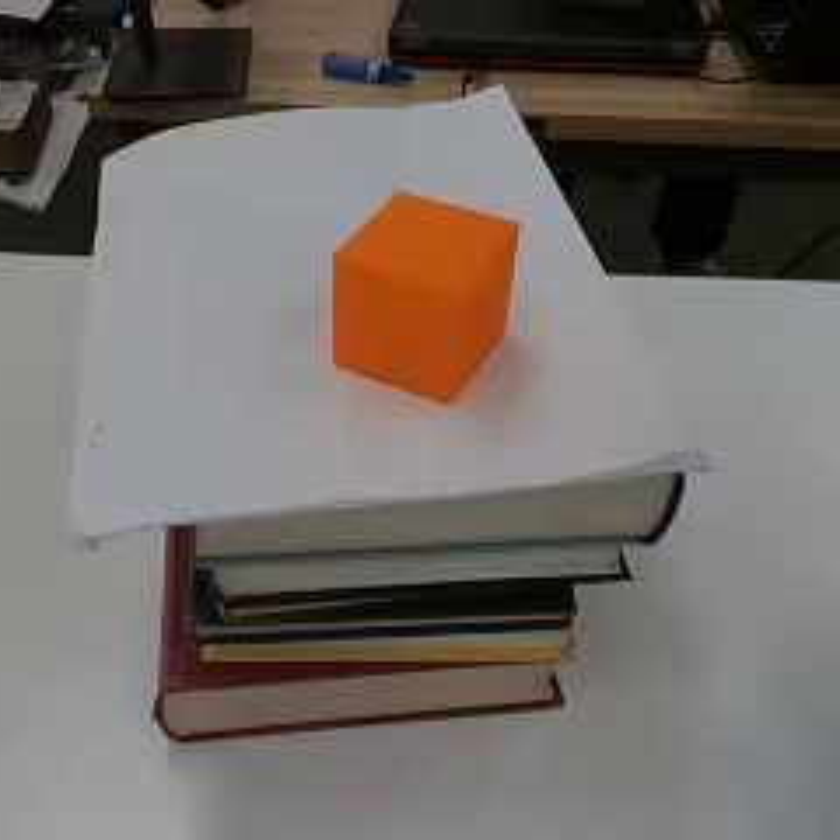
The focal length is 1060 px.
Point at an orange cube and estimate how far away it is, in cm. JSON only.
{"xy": [425, 295], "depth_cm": 36.0}
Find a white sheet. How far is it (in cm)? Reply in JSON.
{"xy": [246, 330], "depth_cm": 42.9}
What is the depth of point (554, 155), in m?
1.197
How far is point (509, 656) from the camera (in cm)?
44.7
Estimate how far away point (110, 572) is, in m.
0.550
